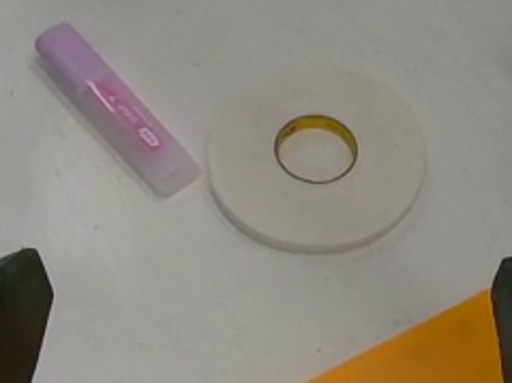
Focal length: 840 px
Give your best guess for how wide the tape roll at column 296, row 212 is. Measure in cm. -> Maybe 10.8 centimetres.
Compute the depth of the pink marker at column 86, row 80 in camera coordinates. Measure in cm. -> I'd say 42.9 centimetres.
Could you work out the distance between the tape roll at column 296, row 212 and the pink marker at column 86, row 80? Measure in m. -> It's about 0.129 metres.
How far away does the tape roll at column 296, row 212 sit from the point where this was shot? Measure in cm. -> That's 40.5 centimetres.
